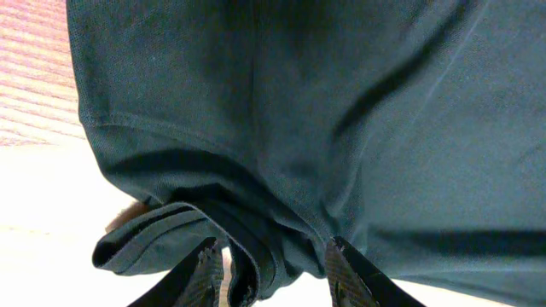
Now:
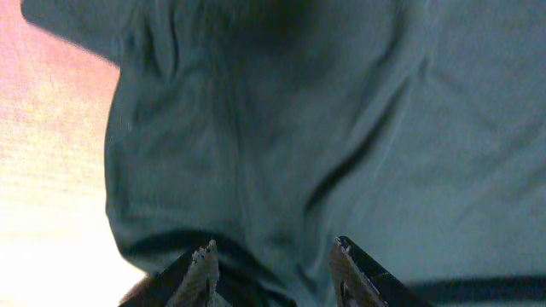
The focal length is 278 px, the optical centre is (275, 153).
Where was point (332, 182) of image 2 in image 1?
[372, 101]
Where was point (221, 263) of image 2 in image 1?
[225, 191]
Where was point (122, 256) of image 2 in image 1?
[104, 176]
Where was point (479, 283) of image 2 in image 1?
[519, 235]
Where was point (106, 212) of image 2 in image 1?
[79, 117]
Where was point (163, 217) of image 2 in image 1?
[154, 131]
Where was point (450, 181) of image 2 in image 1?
[517, 112]
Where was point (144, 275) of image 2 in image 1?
[132, 200]
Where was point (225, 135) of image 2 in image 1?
[239, 23]
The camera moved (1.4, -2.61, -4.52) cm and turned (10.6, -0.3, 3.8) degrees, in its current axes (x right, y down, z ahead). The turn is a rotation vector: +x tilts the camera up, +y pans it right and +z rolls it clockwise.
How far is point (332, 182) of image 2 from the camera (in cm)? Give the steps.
Match in image 1: (372, 101)
Lens distortion: small
Corrected for the turn = (372, 101) rotated by (-10.6, 0.3, -3.8) degrees = (370, 147)
Parallax in x = 370 − 332 = 38 px
Pixels from centre = 370 − 275 = 95 px
Depth = (focal length × move right − pixels from centre × move ahead) ÷ parallax = (278 × 1.4 − 95 × (-4.52)) ÷ 38 = (389.2 − (-429.4)) ÷ 38 = 818.6 ÷ 38 = 21.5 cm
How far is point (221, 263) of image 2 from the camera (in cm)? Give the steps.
Match in image 1: (225, 191)
Lens distortion: small
Corrected for the turn = (225, 191) rotated by (-10.6, 0.3, -3.8) degrees = (229, 249)
Parallax in y = 249 − 263 = -14 px
Pixels from centre = 249 − 153 = 96 px
Depth = (focal length × move down − pixels from centre × move ahead) ÷ parallax = (278 × (-2.61) − 96 × (-4.52)) ÷ (-14) = (-725.58 − (-433.92)) ÷ (-14) = -291.66 ÷ (-14) = 20.8 cm
